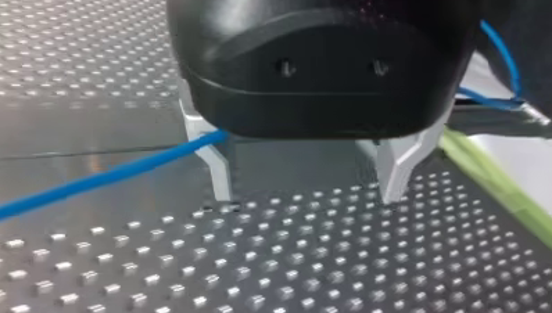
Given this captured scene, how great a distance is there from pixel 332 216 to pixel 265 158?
7.3 centimetres

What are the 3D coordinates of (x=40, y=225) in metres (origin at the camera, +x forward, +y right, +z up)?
(0.230, -0.128, -0.037)

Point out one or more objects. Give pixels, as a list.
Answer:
- cable [96,184]

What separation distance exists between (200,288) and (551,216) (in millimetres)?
360

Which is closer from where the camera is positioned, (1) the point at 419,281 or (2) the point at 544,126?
(1) the point at 419,281

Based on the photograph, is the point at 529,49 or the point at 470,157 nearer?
the point at 470,157

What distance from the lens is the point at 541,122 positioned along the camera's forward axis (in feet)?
2.067

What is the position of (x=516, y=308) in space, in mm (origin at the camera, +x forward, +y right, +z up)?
(295, 170, -107)

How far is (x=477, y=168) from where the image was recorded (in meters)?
0.437

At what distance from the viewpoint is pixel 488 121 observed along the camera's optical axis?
0.563 meters

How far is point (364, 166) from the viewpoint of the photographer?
0.377 meters

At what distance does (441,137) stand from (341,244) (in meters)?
0.231

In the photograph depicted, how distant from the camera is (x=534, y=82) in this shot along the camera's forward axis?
2.206 ft

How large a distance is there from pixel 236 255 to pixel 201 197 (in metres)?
0.051

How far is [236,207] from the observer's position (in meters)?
0.285

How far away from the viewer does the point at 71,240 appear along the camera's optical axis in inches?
8.96

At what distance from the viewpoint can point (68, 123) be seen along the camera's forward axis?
300 mm

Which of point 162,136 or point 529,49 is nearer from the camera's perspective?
point 162,136
